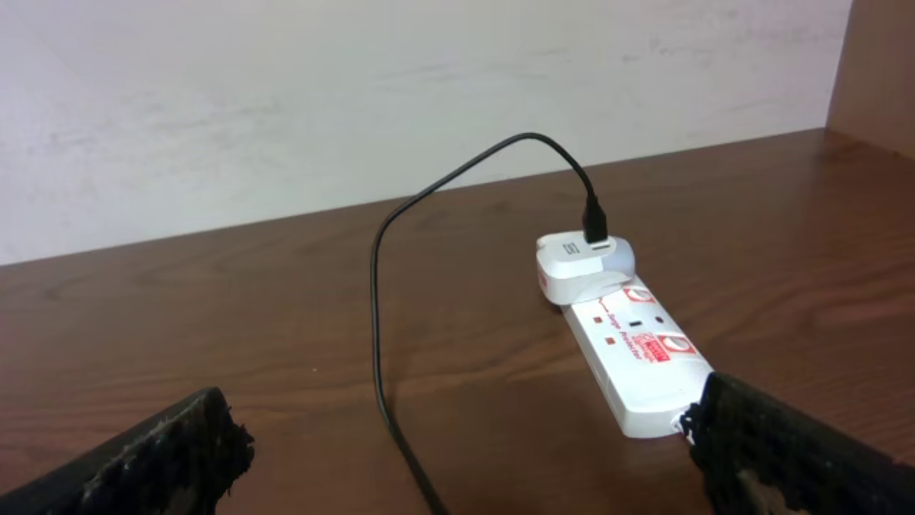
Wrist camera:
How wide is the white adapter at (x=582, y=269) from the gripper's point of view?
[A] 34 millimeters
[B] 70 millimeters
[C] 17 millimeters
B
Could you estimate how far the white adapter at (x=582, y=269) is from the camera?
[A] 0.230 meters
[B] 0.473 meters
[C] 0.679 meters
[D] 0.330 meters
D
